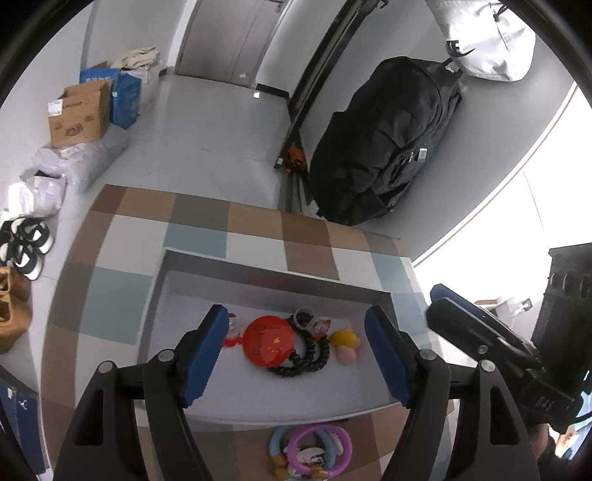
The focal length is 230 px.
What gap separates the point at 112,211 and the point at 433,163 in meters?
0.564

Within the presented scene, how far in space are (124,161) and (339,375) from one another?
1.087 metres

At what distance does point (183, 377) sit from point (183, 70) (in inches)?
101.71

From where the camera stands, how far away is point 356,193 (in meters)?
0.474

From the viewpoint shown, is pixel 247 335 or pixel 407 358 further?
pixel 247 335

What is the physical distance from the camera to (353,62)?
0.779 metres

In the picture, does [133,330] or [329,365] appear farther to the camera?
[329,365]

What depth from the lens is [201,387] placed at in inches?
2.74

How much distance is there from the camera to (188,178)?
0.839 meters

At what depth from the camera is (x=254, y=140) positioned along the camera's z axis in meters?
1.213

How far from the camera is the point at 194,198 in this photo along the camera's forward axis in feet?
0.787

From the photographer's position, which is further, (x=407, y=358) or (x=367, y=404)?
(x=367, y=404)

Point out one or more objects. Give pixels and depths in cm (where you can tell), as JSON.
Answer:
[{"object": "grey shallow box", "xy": [259, 274], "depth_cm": 15.4}, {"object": "black backpack", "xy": [381, 148], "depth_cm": 38.6}, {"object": "black beaded bracelet", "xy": [310, 356]}]

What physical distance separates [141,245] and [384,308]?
0.230 meters

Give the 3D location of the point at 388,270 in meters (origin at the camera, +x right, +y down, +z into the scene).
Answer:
(0.131, 0.025, 0.302)

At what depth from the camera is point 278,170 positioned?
1104mm

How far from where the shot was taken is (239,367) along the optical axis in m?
0.159

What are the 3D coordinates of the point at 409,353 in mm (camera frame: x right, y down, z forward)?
(43, 38, 72)
